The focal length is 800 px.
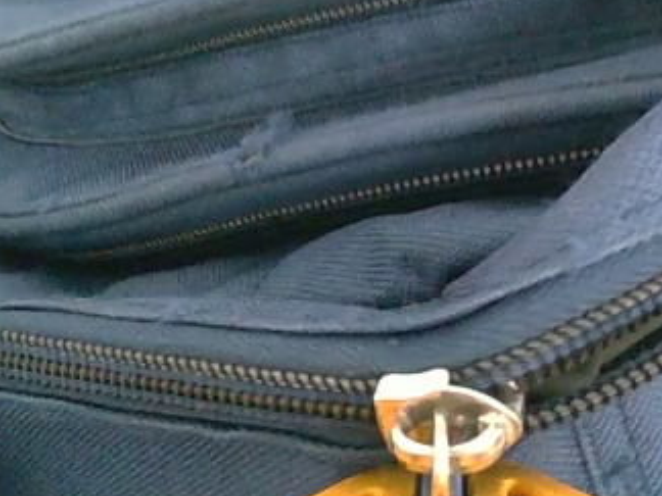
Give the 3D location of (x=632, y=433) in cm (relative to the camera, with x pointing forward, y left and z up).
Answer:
(9.8, -3.8, -2.4)

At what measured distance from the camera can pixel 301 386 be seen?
0.273 feet

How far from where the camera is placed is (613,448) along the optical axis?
9.8 cm

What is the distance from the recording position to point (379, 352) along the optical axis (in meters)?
0.080

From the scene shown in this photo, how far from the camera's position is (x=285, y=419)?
0.089 m

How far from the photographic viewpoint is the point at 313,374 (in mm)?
81

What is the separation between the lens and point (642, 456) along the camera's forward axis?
10.0 cm

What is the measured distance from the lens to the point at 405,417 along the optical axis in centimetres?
7.8

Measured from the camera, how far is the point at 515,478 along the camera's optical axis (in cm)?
8.5

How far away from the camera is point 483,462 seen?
0.251 ft
